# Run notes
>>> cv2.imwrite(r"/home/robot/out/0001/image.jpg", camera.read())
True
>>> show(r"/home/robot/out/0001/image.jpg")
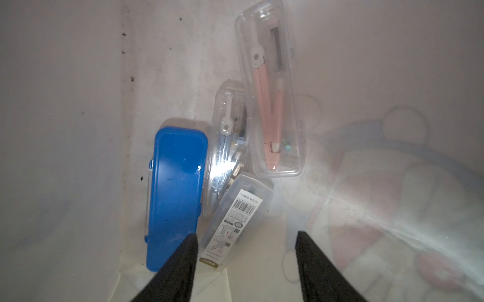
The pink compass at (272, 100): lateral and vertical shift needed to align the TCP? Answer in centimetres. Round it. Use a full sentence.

Getting the TCP in line with the pink compass at (272, 100) takes 3 cm right and 6 cm up.

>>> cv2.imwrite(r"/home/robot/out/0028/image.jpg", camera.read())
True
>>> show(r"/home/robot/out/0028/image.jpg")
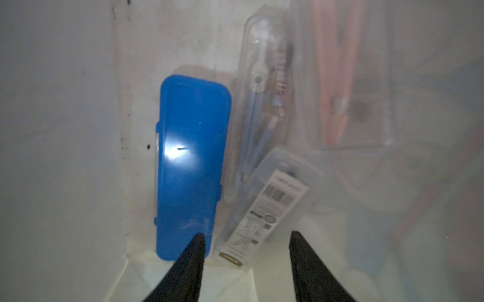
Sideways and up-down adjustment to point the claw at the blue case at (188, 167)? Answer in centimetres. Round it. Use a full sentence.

To face the blue case at (188, 167) head-on, the hand should translate 4 cm left and 2 cm up.

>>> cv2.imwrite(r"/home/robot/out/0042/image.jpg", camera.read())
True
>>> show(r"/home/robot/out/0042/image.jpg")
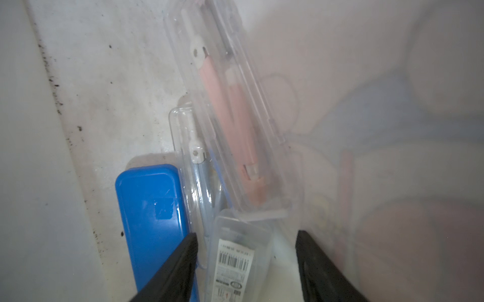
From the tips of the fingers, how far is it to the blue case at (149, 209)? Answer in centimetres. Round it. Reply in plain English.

Straight-line range from the fingertips to the blue case at (149, 209): 9 cm.

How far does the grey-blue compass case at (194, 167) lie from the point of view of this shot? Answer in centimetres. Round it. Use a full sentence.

Relative to the camera, the grey-blue compass case at (194, 167) sits at a depth of 13 cm.

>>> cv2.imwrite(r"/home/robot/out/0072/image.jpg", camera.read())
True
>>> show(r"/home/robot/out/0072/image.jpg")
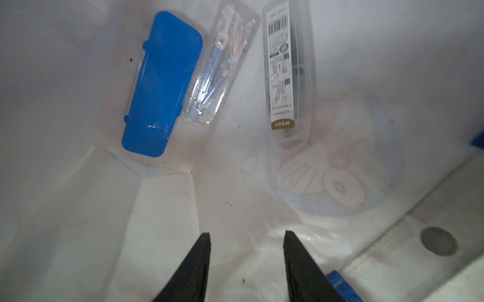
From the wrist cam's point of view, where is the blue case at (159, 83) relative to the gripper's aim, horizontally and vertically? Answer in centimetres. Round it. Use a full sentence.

To point right at the blue case at (159, 83), I need to shift 11 cm left and 6 cm up.

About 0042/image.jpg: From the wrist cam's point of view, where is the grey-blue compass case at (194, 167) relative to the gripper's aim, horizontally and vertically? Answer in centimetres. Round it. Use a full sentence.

Aiming the tool tip at the grey-blue compass case at (194, 167) without moving forward requires 4 cm left and 2 cm up.

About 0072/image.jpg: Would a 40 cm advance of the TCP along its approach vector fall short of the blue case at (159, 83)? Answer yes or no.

No.

